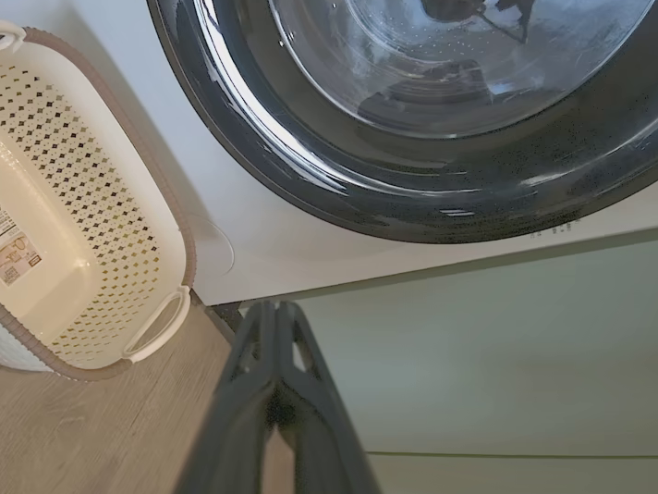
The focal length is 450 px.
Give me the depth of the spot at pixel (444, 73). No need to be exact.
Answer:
412 millimetres
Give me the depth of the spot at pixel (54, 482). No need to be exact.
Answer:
445 millimetres
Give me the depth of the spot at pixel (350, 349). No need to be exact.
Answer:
679 millimetres
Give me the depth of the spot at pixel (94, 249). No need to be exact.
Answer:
526 millimetres
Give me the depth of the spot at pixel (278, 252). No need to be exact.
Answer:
579 millimetres
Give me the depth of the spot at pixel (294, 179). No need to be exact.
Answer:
453 millimetres
